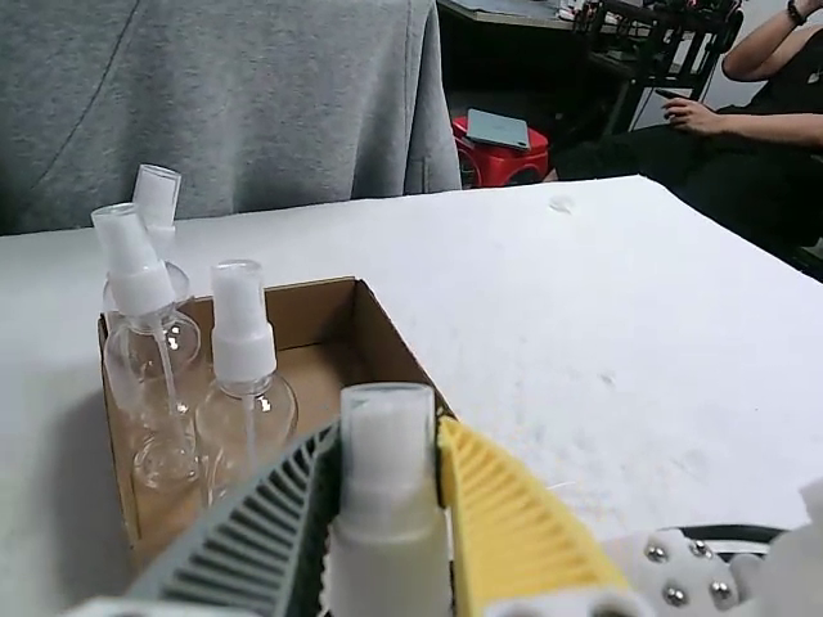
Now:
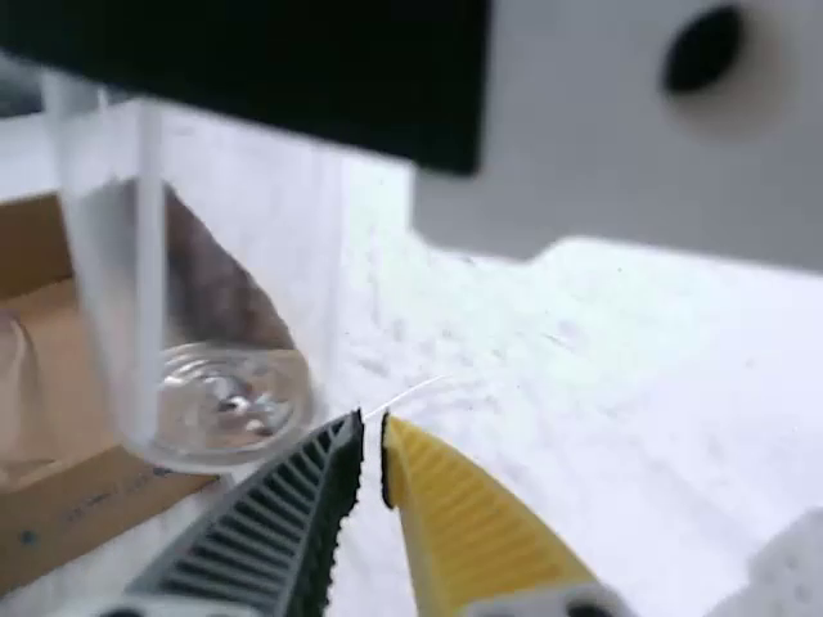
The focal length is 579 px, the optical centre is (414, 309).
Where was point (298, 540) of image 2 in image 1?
on the gripper
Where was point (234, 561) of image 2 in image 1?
on the gripper
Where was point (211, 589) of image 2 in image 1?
on the gripper
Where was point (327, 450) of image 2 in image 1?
on the gripper
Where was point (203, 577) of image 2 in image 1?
on the gripper
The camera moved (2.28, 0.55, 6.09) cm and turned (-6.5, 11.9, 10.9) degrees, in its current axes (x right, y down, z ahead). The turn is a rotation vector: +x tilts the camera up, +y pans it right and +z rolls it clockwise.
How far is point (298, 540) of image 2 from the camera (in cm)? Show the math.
Same point in image 1: it moves with the camera, so can't triangulate
Estimated depth ≈ 9.1 cm
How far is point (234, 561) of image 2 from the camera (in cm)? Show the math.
Same point in image 1: it moves with the camera, so can't triangulate
Estimated depth ≈ 8.5 cm
